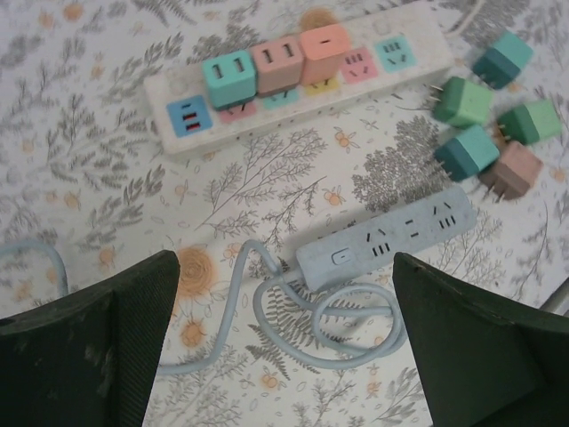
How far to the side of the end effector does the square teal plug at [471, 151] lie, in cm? 18.3 centimetres to the right
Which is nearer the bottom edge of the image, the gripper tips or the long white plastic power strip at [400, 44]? the gripper tips
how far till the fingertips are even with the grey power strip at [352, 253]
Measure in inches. 3.6 inches
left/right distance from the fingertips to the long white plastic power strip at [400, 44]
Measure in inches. 4.5 inches to the right
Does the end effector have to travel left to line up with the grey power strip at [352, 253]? no
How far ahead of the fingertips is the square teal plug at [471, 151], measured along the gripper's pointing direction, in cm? 18.5 centimetres
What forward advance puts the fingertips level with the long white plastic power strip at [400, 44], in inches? 10.7 inches
